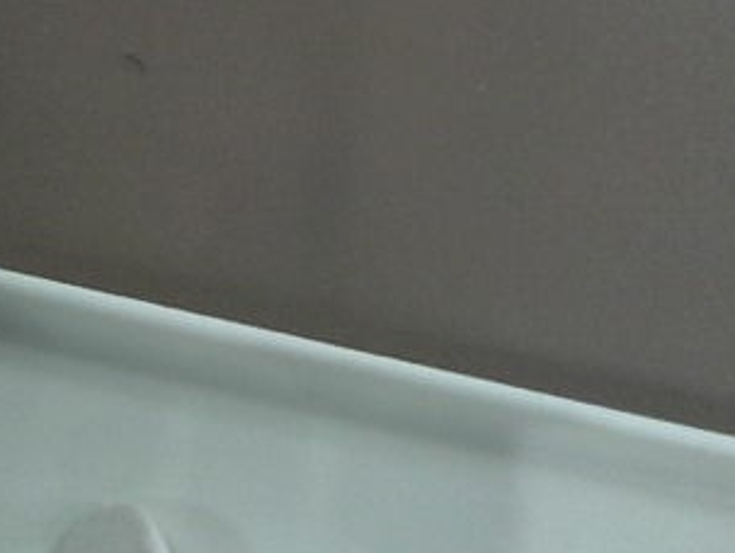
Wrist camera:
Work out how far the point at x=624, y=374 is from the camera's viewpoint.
About 202 millimeters
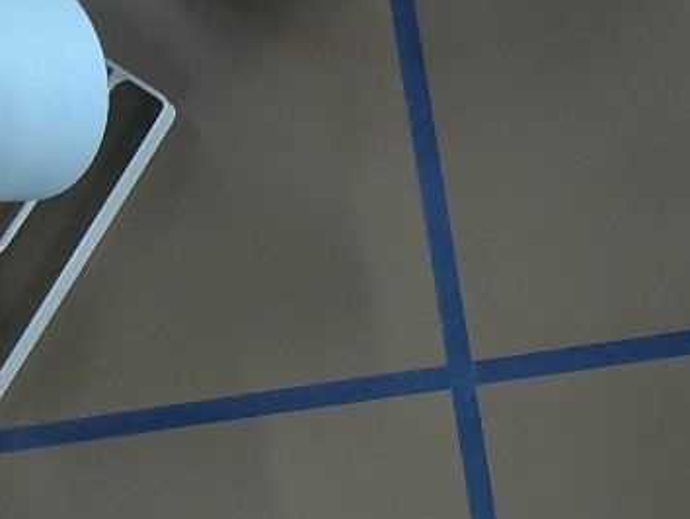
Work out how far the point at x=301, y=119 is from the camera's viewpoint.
About 377 millimeters
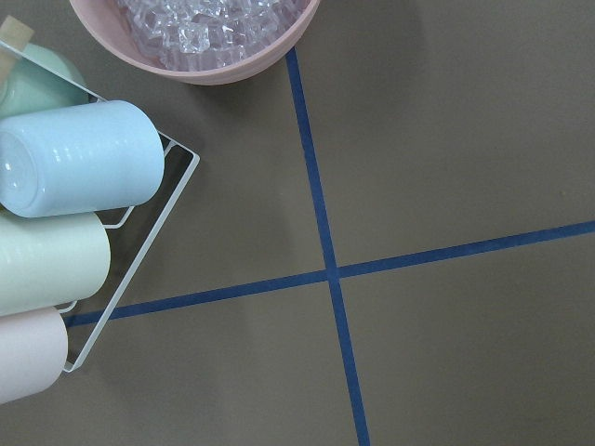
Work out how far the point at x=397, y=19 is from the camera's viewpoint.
About 383 millimeters
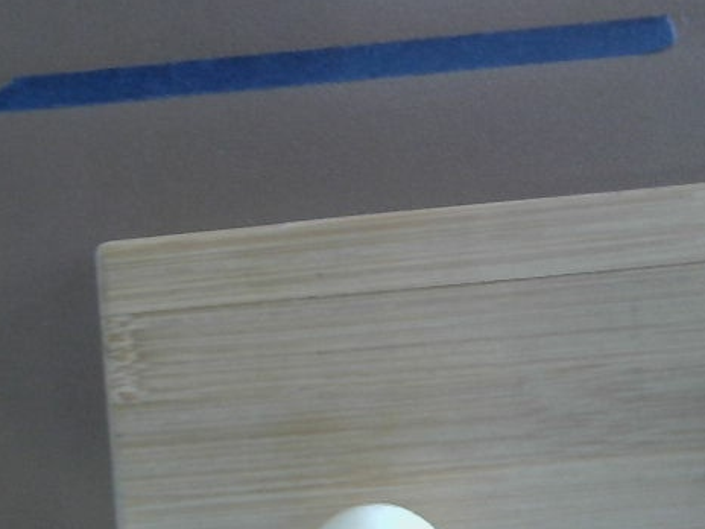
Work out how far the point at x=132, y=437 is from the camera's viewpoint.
About 179 millimeters
